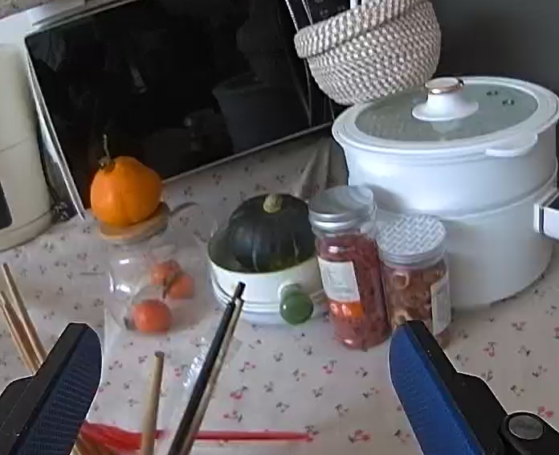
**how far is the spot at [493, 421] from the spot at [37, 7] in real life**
57.3 centimetres

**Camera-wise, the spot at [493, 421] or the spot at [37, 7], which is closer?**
The spot at [493, 421]

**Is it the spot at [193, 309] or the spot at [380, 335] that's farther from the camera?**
The spot at [193, 309]

